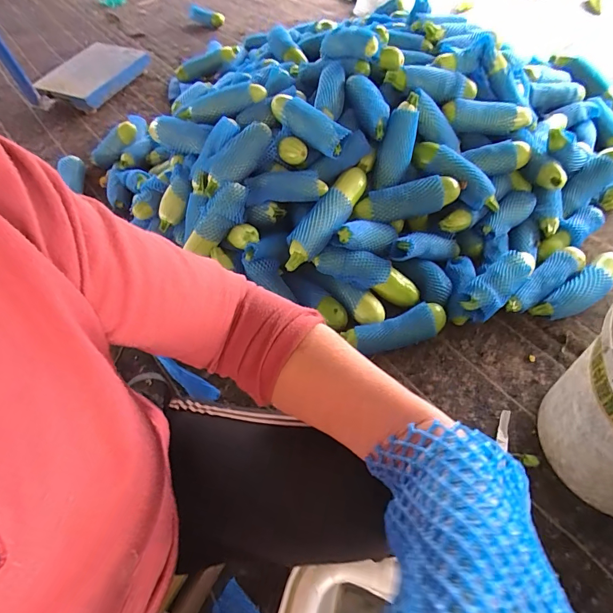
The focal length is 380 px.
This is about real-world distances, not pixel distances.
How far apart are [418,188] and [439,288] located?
228 mm

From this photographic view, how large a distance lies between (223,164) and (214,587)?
32.45 inches

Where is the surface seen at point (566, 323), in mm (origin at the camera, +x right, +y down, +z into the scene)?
(577, 36, 837)

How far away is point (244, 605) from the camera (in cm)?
59.9

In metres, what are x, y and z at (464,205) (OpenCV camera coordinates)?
(0.365, -0.233, 0.874)

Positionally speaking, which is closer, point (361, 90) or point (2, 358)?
point (2, 358)

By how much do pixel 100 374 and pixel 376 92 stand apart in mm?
880

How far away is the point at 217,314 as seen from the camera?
0.972 feet

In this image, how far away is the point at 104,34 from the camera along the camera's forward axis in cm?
180.0

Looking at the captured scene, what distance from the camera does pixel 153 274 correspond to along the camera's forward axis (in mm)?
258

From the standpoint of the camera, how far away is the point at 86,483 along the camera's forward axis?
0.699 ft

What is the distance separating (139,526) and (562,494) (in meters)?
0.71

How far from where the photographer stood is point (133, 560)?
0.25m

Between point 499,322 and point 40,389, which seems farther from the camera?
point 499,322

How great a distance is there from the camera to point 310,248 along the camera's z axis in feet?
2.72

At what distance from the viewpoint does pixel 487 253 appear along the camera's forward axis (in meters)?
0.88

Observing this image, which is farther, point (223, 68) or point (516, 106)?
point (223, 68)

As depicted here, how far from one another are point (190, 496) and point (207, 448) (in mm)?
46

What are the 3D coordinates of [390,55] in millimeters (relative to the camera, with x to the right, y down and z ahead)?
(203, -607, 923)

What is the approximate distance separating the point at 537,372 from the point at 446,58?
0.77m

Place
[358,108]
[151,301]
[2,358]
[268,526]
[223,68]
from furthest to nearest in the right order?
[223,68]
[358,108]
[268,526]
[151,301]
[2,358]

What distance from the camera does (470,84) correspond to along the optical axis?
0.96m

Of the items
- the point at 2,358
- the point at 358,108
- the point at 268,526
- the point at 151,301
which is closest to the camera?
the point at 2,358
